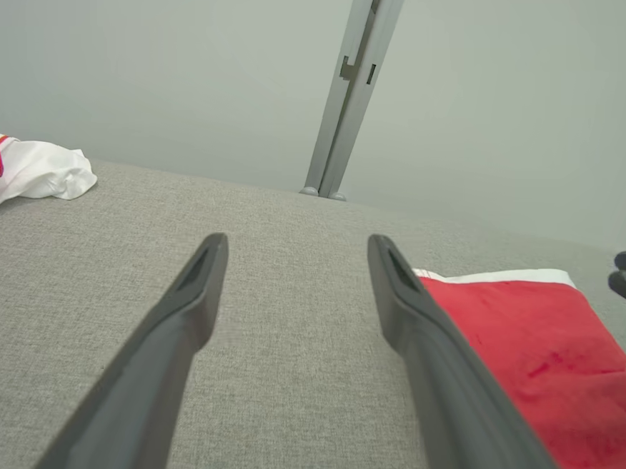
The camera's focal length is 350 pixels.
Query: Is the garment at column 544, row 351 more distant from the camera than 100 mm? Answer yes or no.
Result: yes
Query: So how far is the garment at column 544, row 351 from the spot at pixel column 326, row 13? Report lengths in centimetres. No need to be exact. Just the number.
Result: 56
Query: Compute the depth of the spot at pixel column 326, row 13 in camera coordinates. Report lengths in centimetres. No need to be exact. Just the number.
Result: 56
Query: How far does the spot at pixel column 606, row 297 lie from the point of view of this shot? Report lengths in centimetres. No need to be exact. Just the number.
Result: 40
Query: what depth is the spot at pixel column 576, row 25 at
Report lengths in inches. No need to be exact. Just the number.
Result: 25
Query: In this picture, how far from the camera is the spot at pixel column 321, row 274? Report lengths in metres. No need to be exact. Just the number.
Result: 0.29
